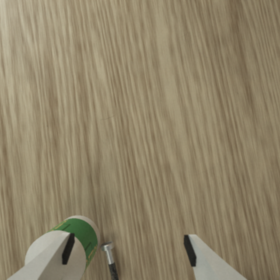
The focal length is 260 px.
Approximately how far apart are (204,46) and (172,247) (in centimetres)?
23.2

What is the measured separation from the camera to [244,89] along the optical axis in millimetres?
300

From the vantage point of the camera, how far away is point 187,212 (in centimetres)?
29.2

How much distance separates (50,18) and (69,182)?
0.204 metres

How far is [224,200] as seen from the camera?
0.957 feet

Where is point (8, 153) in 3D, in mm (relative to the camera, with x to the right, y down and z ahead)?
(-160, 16, 306)

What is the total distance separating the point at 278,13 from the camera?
1.002 feet

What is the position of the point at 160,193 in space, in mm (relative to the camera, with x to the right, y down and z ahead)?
(23, 61, 295)

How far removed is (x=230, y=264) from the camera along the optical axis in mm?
286

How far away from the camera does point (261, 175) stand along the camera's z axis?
0.292 meters

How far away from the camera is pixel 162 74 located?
12.03 inches

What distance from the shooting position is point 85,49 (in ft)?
1.024

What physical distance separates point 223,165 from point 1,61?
0.976ft

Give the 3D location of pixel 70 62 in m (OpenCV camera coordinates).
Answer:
(-0.085, -0.095, 0.312)

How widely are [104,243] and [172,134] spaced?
5.73 inches

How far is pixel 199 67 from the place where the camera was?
0.304 meters
